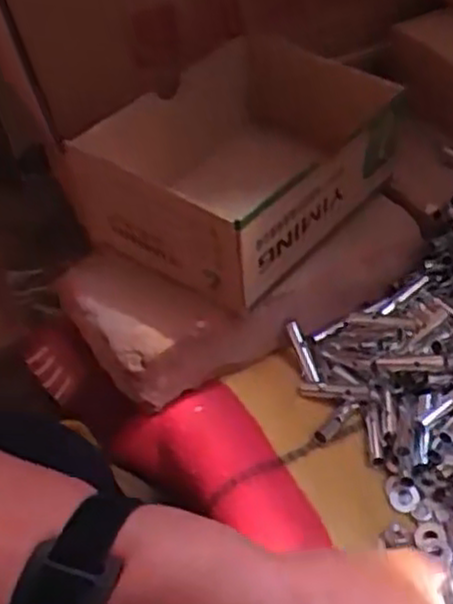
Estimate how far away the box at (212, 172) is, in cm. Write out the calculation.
Opposite edges: (115, 250), (393, 82)
Physical size ~ 21.2 cm
Size in the image = sqrt((393 - 115)**2 + (250 - 82)**2) = 325 px
Focal length ~ 760 px
Distance from the camera = focal length * physical size / size in the image = 760 * 21.2 / 325 = 49.6 cm
